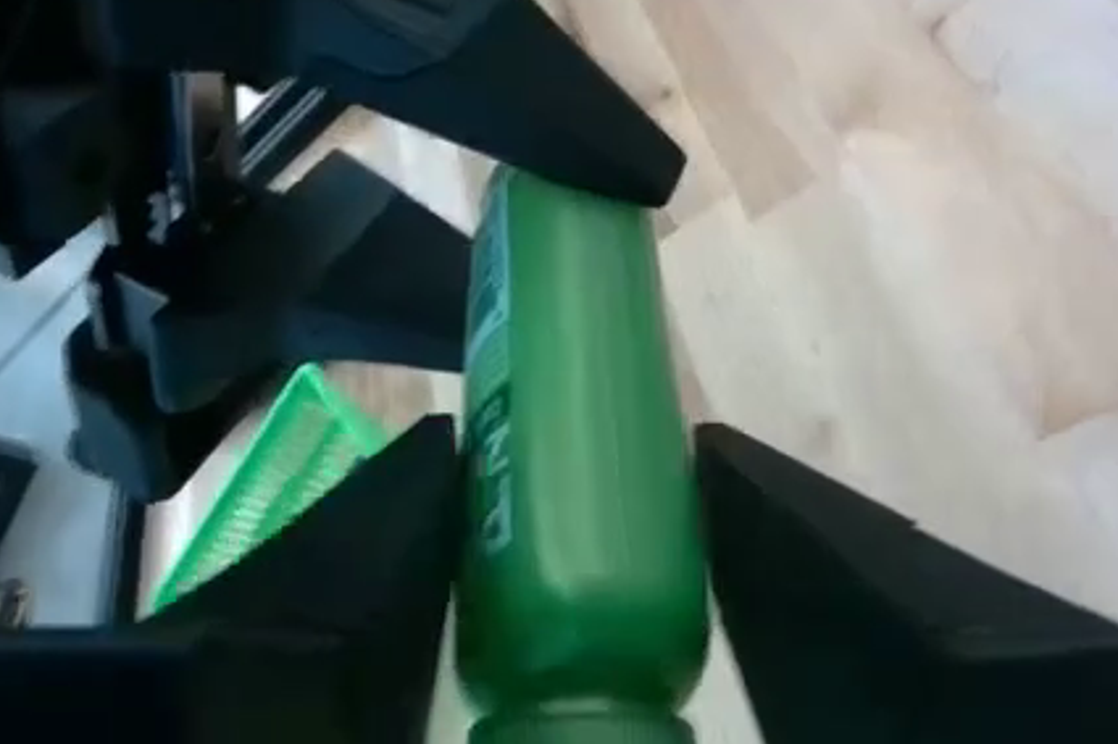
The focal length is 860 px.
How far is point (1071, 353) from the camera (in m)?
0.237
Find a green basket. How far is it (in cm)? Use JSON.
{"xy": [319, 437], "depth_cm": 41.7}
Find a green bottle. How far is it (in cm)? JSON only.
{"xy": [582, 590], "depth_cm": 7.9}
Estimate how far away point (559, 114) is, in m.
0.113
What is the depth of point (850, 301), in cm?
28.8
